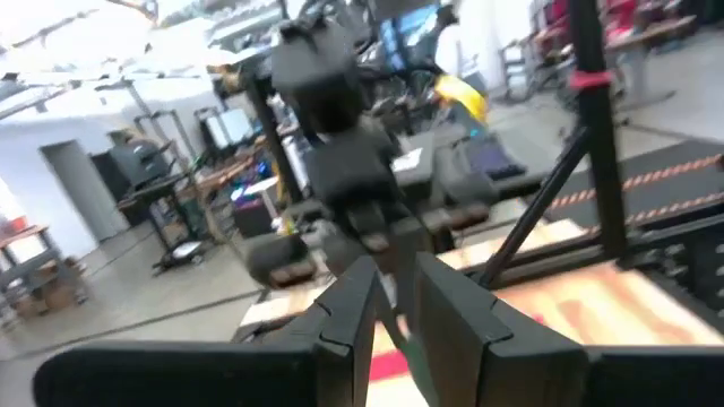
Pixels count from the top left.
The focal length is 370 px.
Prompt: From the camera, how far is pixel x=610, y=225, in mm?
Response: 608 mm

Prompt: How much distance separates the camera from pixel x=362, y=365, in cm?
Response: 6.9 cm

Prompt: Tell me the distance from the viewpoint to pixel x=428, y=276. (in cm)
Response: 9.1 cm

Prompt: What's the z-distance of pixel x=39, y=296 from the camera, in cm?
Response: 416.2 cm

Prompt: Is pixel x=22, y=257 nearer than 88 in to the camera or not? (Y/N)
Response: N

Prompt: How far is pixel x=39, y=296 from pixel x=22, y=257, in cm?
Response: 53.3 cm

